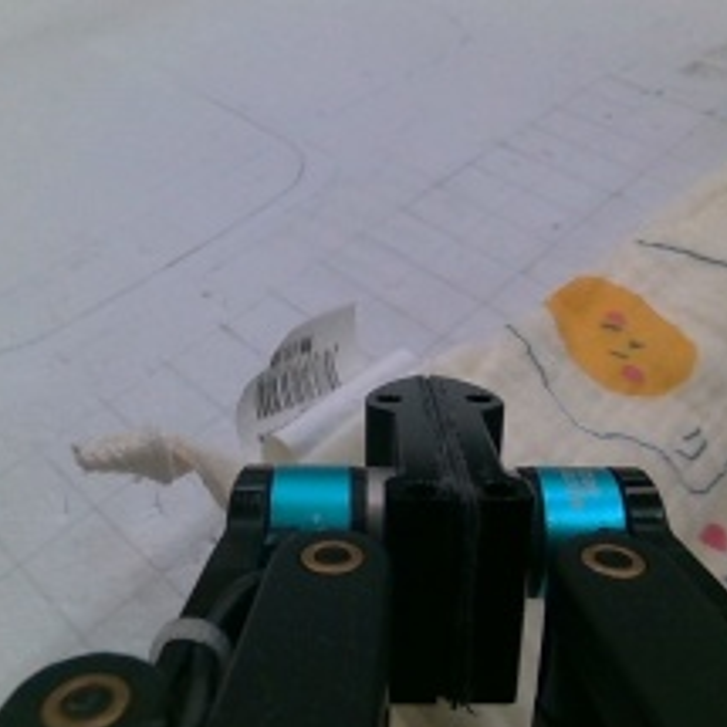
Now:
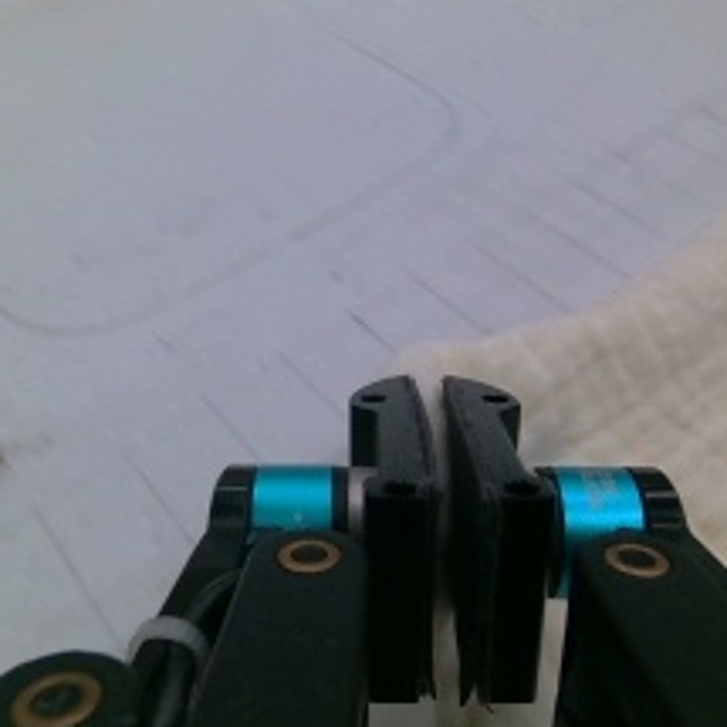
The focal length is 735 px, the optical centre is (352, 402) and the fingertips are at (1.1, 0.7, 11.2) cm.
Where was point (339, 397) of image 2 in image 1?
[216, 392]
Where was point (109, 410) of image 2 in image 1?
[19, 415]
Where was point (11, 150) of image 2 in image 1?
out of view
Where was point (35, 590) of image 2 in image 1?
out of view
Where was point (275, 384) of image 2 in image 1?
[161, 385]
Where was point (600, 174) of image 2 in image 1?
[422, 200]
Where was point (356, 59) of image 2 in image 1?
[216, 112]
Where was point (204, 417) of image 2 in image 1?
[102, 415]
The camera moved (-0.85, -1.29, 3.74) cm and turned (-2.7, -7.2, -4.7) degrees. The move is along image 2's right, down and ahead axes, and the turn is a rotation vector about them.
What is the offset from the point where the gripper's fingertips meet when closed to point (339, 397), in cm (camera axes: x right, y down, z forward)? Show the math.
Same point in image 1: (216, 392)
Lens distortion: small
Corrected for the turn = (216, 392) rotated by (2.7, 7.2, 4.7) degrees = (312, 350)
Shift in y = 350 - 397 = -47 px
Pixels from centre = 350 - 402 = -52 px
Depth = (focal length × move down - pixels from centre × move ahead) / shift = (735 × (-1.29) - (-52) × 3.74) / (-47) = (-948.15 - (-194.48)) / (-47) = -753.67 / (-47) = 16.0 cm
Right of the camera = (x - centre x) × depth / focal length = (339 - 352) × 16.0 / 735 = -0.3 cm
Down from the camera = (y - centre y) × depth / focal length = (397 - 402) × 16.0 / 735 = -0.1 cm
Offset = (right, down, depth) - fingertips = (-0.3, -0.1, 16.0) - (1.1, 0.7, 11.2) = (-1.4, -0.8, 4.8) cm
Between the fingers? no
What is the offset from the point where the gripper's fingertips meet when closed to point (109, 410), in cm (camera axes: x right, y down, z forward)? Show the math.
Same point in image 1: (19, 415)
Lens distortion: small
Corrected for the turn = (19, 415) rotated by (2.7, 7.2, 4.7) degrees = (126, 358)
Shift in y = 358 - 410 = -52 px
Pixels from centre = 358 - 402 = -44 px
Depth = (focal length × move down - pixels from centre × move ahead) / shift = (735 × (-1.29) - (-44) × 3.74) / (-52) = (-948.15 - (-164.56)) / (-52) = -783.59 / (-52) = 15.1 cm
Right of the camera = (x - centre x) × depth / focal length = (109 - 352) × 15.1 / 735 = -5.0 cm
Down from the camera = (y - centre y) × depth / focal length = (410 - 402) × 15.1 / 735 = 0.2 cm
Offset = (right, down, depth) - fingertips = (-5.0, 0.2, 15.1) - (1.1, 0.7, 11.2) = (-6.1, -0.5, 3.9) cm
Between the fingers? no
